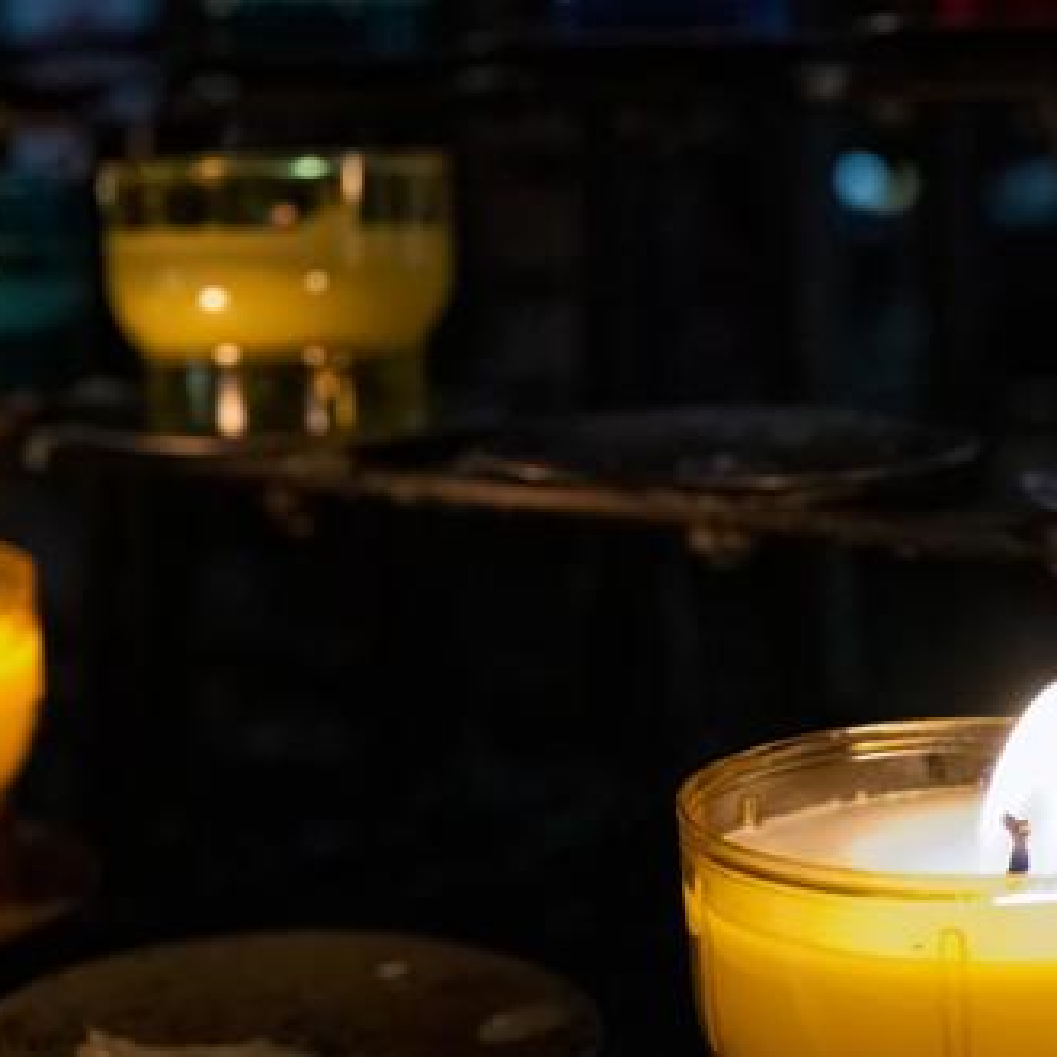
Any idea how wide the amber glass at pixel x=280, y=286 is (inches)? 2.1
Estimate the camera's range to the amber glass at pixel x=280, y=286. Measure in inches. 24.5
